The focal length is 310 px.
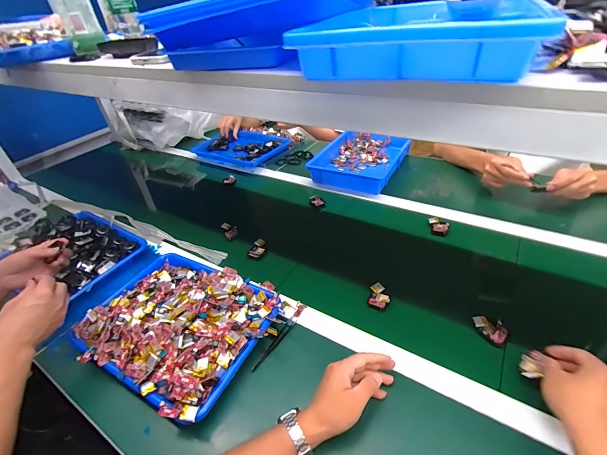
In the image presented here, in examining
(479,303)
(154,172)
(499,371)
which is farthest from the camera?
(154,172)

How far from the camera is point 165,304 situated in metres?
0.565

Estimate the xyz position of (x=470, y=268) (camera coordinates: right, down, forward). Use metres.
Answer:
(0.573, 0.141, 1.066)

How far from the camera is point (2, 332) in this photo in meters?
0.440

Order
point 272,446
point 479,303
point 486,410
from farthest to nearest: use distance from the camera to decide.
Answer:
point 479,303 → point 486,410 → point 272,446

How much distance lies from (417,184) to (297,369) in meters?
0.632

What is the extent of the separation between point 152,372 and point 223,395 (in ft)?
0.374

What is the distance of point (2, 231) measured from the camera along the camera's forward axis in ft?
2.812

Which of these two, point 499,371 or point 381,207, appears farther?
point 381,207

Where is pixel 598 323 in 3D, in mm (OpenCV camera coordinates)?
(795, 260, 836)

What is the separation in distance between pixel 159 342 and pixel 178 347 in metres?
0.040

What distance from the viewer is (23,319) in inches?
18.17

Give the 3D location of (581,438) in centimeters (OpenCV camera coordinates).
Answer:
(30.4, 23.2, 34.0)

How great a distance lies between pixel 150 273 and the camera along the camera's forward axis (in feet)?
2.196

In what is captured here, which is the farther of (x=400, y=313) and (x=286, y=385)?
(x=400, y=313)

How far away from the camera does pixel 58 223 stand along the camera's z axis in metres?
0.800

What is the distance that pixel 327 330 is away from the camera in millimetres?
560

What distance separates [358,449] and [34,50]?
0.861 meters

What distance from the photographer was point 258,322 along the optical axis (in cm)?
53.9

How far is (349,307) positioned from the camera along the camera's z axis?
1.939 feet

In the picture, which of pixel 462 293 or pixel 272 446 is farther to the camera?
pixel 462 293

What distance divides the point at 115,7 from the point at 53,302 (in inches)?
24.57

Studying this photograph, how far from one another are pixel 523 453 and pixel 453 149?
2.546ft
